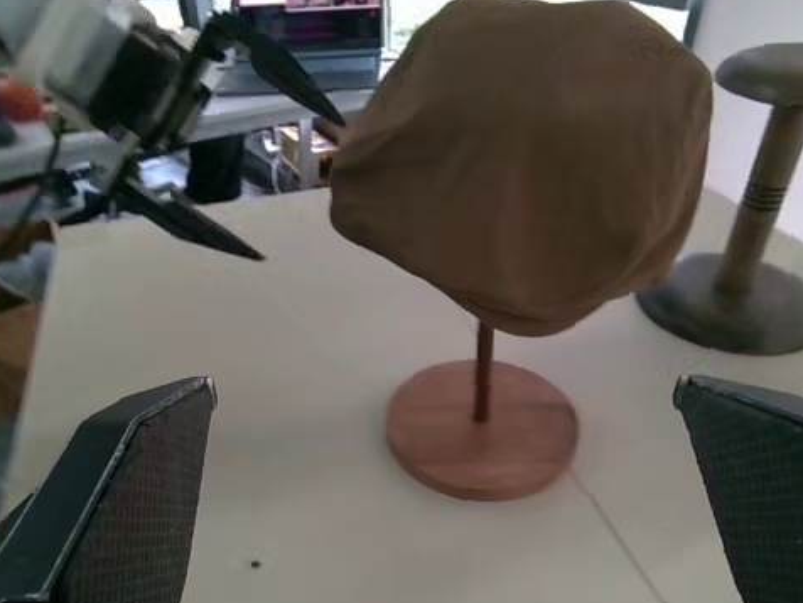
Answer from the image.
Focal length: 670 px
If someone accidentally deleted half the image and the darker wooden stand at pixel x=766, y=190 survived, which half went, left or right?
left

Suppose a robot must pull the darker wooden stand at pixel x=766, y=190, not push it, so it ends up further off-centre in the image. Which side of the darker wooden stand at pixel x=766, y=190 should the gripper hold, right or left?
right

